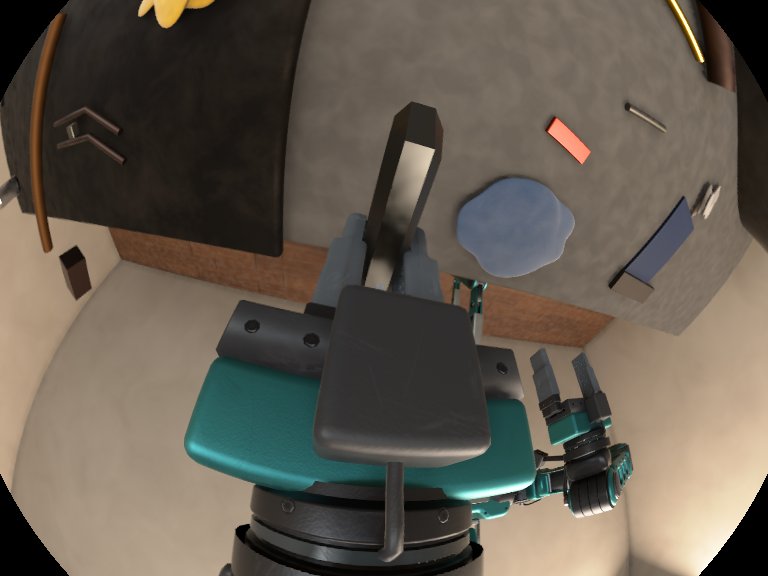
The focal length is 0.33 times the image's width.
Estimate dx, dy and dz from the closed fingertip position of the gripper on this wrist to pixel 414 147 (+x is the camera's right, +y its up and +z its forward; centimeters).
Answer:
(1.3, 2.4, -6.7)

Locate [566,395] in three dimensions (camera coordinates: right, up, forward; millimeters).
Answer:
(1431, -843, 1538)

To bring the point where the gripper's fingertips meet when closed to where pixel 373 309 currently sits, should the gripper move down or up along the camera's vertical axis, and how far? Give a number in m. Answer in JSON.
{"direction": "down", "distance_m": 0.034}

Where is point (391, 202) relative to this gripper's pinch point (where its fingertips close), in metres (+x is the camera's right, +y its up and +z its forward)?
(0.004, 0.006, -0.050)

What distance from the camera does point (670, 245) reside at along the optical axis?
35.0cm

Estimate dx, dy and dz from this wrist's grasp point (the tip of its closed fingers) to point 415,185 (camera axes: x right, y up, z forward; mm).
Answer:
(14, 12, -56)

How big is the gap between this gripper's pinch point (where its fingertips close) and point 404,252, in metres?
0.032

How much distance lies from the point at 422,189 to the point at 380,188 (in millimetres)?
19

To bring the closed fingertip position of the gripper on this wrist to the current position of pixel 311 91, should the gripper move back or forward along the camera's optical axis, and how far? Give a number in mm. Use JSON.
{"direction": "forward", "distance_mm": 109}

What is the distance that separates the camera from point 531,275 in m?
0.469

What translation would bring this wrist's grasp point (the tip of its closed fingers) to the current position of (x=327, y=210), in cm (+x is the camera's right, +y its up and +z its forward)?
(-9.0, 9.5, 24.0)

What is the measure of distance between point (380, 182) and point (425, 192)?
20 millimetres

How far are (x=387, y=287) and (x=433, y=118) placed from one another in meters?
0.088

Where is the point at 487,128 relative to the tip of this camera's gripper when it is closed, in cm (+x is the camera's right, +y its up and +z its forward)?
(14.5, 19.2, 13.4)

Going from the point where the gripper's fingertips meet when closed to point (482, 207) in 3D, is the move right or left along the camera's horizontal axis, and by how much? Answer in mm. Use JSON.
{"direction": "right", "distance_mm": 152}

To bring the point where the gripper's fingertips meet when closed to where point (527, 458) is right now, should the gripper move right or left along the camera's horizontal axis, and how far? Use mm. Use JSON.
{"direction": "right", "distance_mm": 41}

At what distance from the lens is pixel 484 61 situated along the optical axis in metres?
0.222

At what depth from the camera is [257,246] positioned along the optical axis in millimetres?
414

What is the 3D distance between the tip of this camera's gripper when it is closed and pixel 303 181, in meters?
0.274

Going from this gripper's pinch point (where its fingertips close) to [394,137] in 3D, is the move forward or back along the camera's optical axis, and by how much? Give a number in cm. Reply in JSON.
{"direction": "back", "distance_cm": 6.1}
